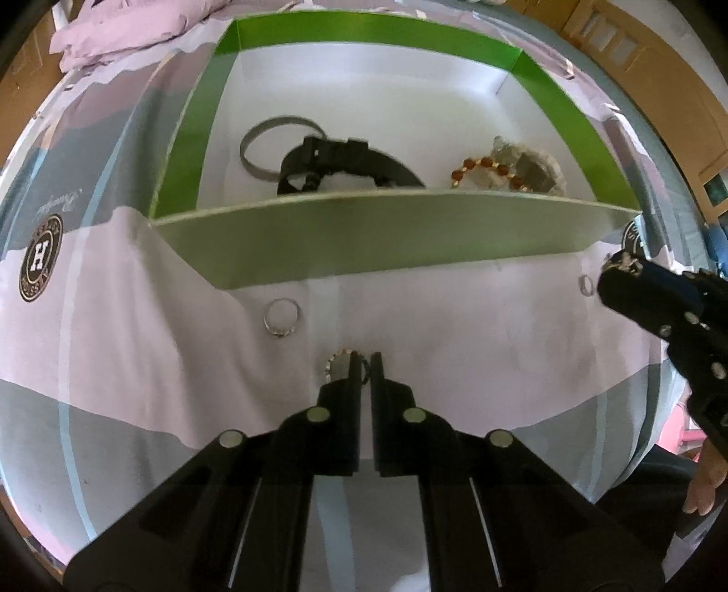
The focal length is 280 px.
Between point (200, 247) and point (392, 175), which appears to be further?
point (392, 175)

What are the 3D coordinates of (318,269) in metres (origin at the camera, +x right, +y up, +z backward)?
(-0.022, 0.010, -0.131)

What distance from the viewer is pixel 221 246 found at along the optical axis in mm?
91

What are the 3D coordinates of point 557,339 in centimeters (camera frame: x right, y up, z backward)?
(12.9, -3.3, -15.3)

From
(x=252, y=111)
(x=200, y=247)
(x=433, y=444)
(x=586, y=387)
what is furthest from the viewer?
(x=252, y=111)

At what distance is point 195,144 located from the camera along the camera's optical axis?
3.95 inches

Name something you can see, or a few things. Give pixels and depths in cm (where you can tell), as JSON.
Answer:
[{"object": "small studded ring", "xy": [337, 363]}, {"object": "green box", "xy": [364, 236], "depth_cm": 10.6}, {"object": "bedsheet", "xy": [478, 329], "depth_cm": 14.7}]

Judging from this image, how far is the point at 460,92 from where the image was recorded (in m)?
0.22

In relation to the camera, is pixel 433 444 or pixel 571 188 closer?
pixel 433 444

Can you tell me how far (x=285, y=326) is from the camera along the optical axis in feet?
0.44

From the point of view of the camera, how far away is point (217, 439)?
0.07m

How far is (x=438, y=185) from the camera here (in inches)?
6.79

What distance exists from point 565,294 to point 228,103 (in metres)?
0.28

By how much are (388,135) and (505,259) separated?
0.390ft

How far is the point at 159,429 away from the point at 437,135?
0.27 m

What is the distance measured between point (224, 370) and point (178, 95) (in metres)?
0.25

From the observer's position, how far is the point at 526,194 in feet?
0.30

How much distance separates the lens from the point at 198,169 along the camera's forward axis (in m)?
0.11
